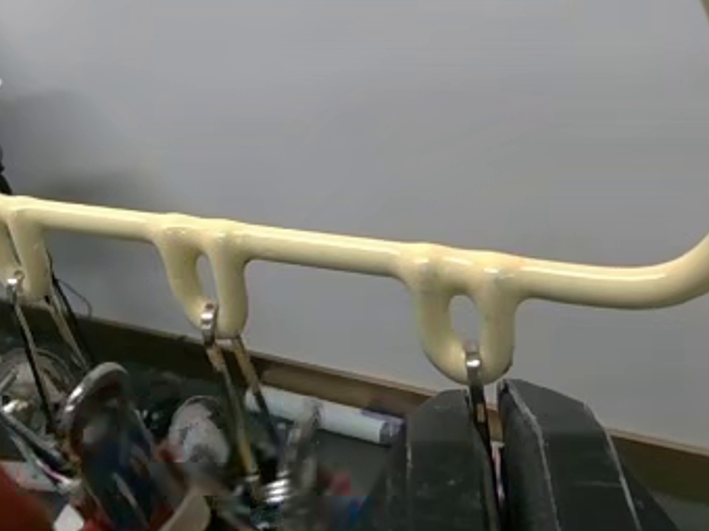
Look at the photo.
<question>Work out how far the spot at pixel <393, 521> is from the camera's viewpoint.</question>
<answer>7.0 cm or so.</answer>
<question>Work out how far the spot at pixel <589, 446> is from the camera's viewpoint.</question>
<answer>7.7 cm or so.</answer>
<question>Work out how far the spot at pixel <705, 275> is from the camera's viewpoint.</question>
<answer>9.6 cm or so.</answer>
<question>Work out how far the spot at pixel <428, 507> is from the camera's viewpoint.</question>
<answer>7.0 cm or so.</answer>
